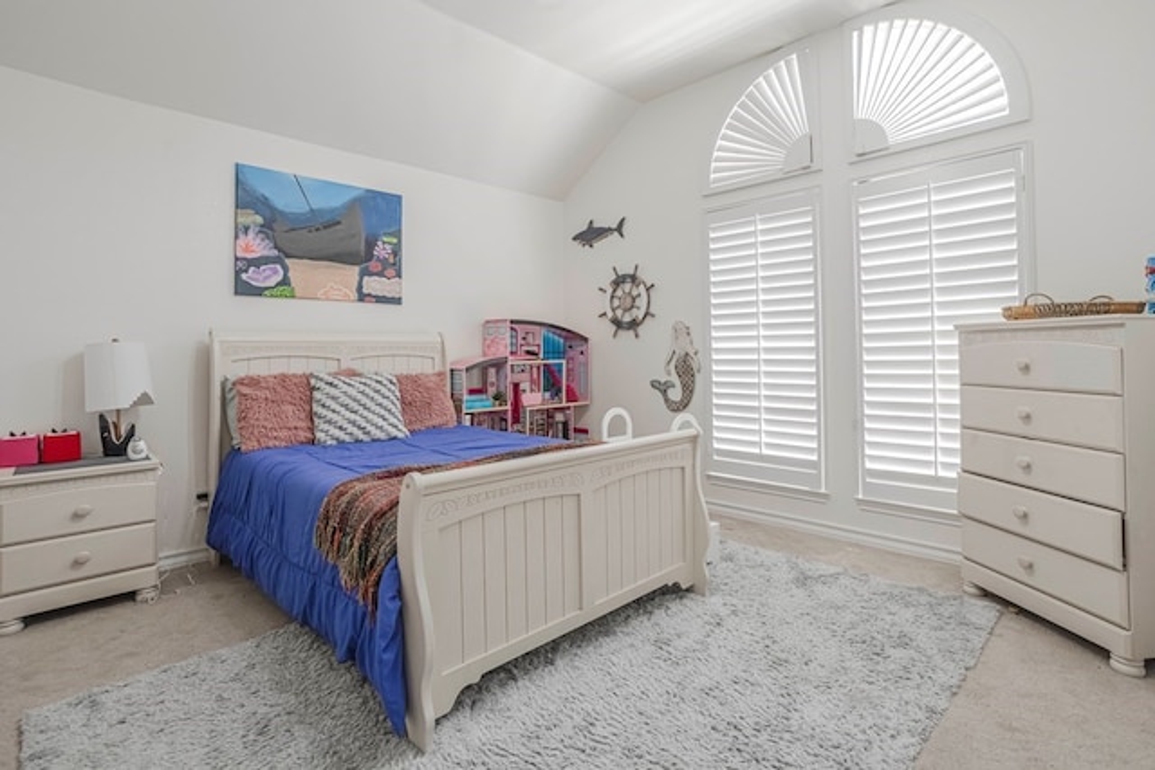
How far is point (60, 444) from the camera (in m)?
2.57
